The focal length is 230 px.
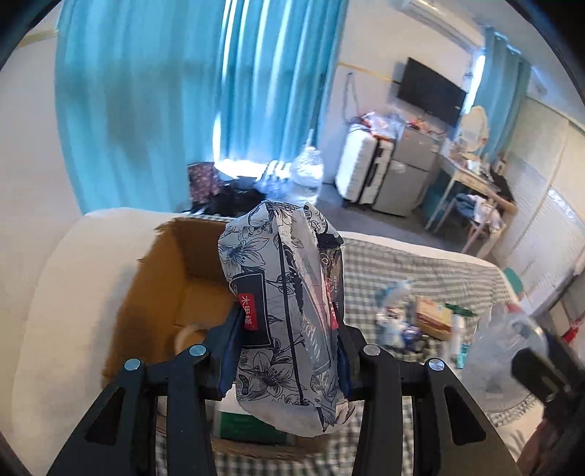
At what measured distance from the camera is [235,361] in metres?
0.083

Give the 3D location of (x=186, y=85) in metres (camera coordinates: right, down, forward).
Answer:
(-0.602, -1.016, 1.017)

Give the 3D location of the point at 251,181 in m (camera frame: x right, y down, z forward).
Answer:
(-0.255, -0.534, 1.683)

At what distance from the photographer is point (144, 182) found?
0.798 meters

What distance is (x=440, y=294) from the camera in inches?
17.72

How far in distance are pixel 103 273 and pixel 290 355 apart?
46.7 cm

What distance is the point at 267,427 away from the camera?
19.8 centimetres

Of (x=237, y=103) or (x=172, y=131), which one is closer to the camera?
(x=172, y=131)

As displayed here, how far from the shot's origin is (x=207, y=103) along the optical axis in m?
1.371

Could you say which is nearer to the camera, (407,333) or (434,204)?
(407,333)

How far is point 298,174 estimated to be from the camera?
1.476 meters

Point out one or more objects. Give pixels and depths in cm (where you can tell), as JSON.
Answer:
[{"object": "wall-mounted screen", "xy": [431, 90], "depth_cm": 123.6}, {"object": "green-and-white carton", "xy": [245, 421], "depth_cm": 19.9}, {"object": "large water bottle", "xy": [307, 176]}, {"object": "floral-printed tissue pack", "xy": [283, 311], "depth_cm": 9.3}, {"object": "open cardboard box", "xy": [161, 278], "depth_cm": 28.3}]

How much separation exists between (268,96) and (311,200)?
3.205 feet

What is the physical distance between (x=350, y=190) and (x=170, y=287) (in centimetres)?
163.9

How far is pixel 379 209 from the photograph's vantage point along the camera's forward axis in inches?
70.67

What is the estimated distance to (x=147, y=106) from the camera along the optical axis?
0.649 m

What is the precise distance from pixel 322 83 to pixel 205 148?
1106 millimetres

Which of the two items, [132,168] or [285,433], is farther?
[132,168]
